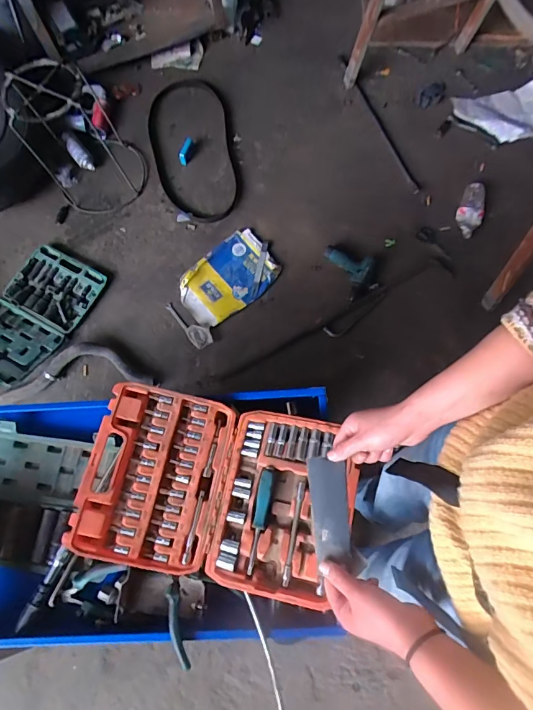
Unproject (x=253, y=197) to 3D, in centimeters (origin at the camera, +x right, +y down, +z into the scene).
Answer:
(-4.7, -55.6, 148.0)

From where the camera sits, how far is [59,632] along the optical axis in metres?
0.59

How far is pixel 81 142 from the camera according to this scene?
1.43 metres

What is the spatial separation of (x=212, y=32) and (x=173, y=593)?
1625mm

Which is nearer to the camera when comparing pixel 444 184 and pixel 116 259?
pixel 116 259

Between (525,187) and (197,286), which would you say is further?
(525,187)

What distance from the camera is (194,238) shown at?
1.45 m

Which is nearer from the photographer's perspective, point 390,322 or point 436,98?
point 390,322

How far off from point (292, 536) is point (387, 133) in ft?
4.95

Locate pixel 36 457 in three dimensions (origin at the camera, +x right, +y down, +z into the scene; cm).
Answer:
(-38.1, 17.0, 69.6)

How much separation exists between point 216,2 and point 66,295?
1.05 metres

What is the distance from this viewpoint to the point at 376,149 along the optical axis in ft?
5.09

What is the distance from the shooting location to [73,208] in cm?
144.3

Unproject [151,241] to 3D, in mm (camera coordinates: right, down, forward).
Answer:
(-401, -394, 1458)

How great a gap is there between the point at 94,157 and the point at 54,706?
1.66 metres

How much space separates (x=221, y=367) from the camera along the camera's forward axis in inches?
53.33

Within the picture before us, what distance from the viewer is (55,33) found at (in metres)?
1.39

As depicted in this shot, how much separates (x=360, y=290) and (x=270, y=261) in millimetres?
331

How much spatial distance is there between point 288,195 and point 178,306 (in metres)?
0.57

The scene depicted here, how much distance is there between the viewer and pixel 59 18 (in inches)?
53.14

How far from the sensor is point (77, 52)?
1441 mm
